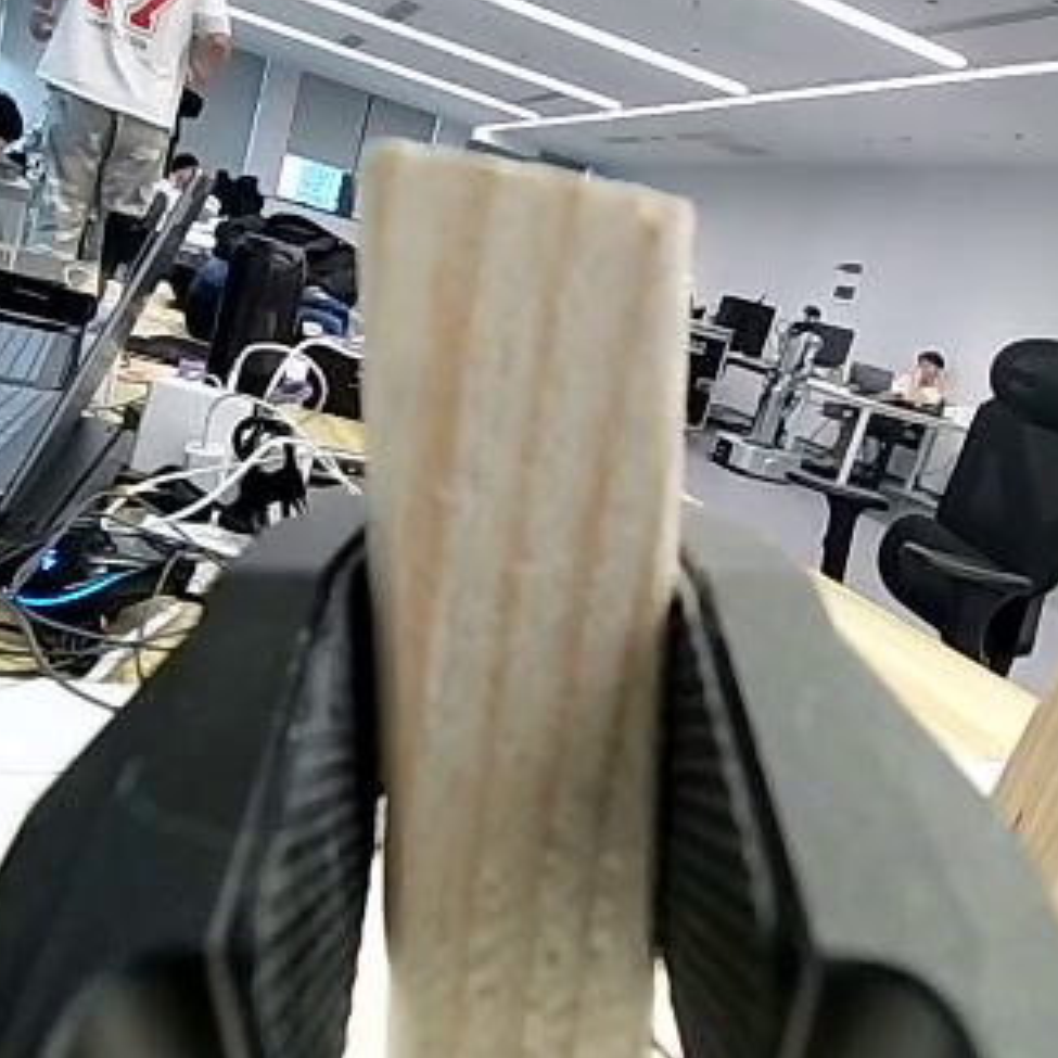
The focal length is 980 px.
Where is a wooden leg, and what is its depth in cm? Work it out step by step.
Location: (529, 437)
Endpoints: (382, 695), (655, 695)
Size in pixels = 655 − 382 = 273 px
Real size ≈ 2.1 cm
Distance from the camera = focal length × real size / size in pixels = 980 × 2.1 / 273 = 7.5 cm
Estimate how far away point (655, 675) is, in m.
0.075
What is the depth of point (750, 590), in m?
0.075
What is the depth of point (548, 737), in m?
0.076
